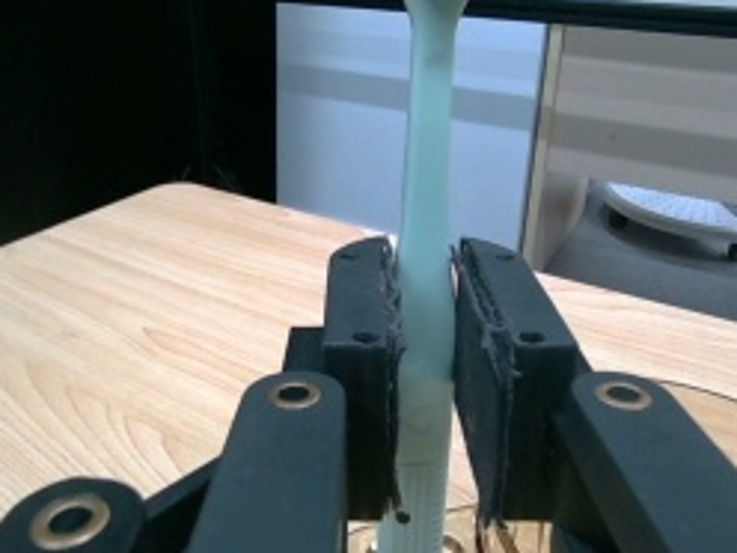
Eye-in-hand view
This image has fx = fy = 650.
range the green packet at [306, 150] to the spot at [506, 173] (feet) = No green packet visible.
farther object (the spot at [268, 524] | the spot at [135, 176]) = spot at [135, 176]
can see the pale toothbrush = Yes.
